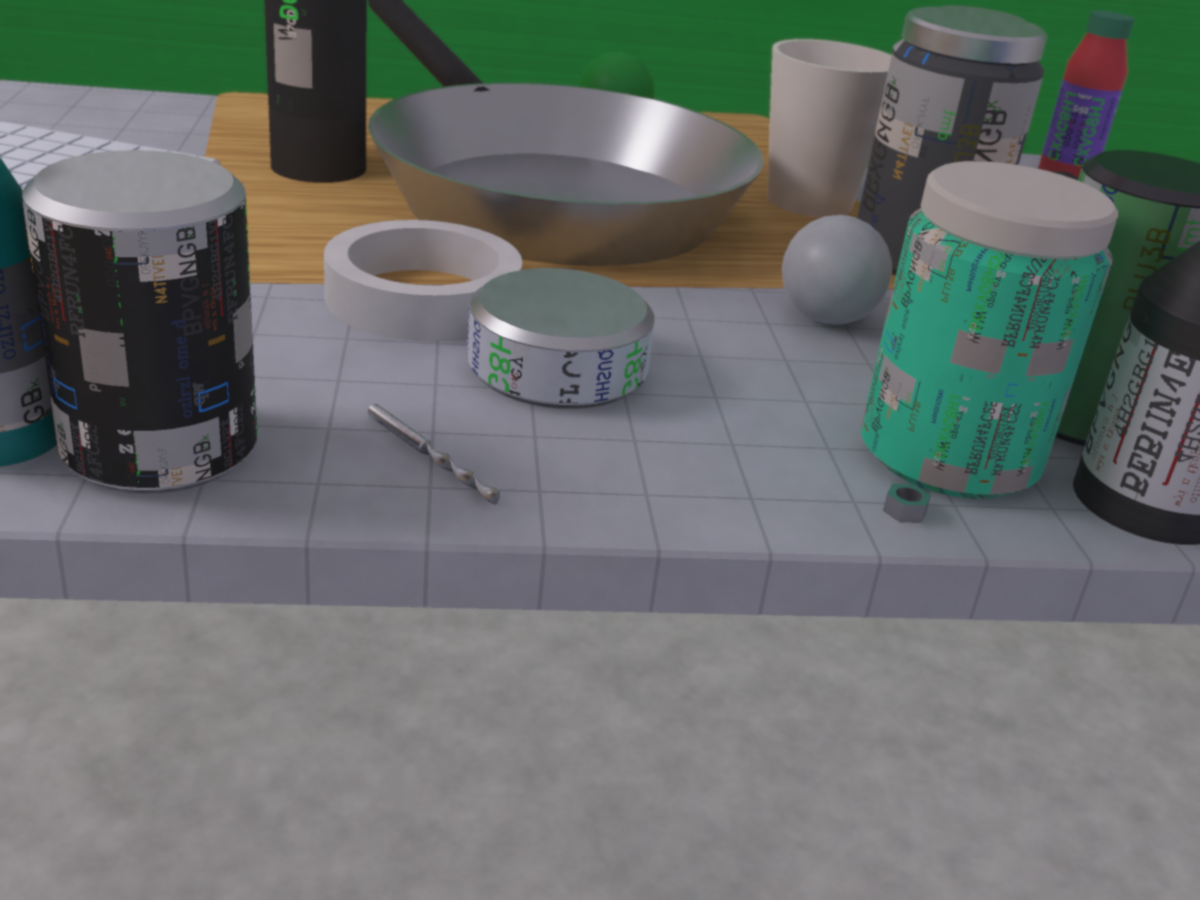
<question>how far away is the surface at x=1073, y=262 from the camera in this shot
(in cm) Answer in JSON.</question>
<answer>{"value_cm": 46.8}</answer>
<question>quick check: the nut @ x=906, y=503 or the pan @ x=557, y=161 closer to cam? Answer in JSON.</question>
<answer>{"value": "nut"}</answer>
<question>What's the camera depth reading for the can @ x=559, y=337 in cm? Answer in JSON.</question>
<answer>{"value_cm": 53.5}</answer>
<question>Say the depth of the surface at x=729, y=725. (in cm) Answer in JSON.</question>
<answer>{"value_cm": 167.9}</answer>
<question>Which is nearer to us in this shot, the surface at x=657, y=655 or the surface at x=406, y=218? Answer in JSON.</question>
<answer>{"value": "surface at x=406, y=218"}</answer>
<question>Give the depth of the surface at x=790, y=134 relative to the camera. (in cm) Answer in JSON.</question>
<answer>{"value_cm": 78.7}</answer>
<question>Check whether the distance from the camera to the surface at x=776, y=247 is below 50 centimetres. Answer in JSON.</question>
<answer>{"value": false}</answer>
